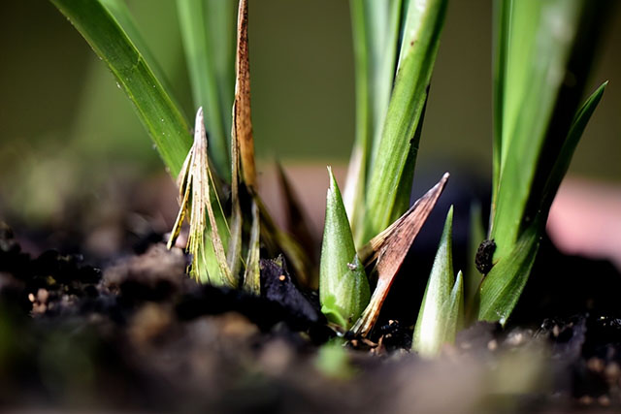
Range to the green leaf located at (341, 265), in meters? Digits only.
0.146
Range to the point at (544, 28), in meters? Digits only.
0.119
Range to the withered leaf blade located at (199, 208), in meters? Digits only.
0.143
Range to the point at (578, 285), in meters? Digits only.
0.181
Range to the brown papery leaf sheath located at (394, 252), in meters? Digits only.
0.146
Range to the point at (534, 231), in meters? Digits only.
0.142
